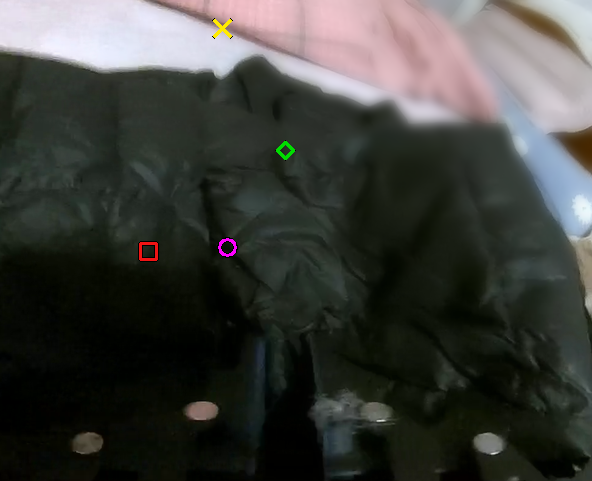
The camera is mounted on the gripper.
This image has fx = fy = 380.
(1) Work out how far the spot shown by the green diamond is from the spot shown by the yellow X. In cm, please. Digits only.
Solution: 27.1
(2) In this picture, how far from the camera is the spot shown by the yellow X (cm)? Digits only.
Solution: 36.3
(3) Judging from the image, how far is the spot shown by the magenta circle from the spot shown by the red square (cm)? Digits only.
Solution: 3.2
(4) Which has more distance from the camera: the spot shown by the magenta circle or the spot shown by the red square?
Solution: spot shown by the magenta circle
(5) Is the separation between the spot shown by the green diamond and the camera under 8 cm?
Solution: Nope.
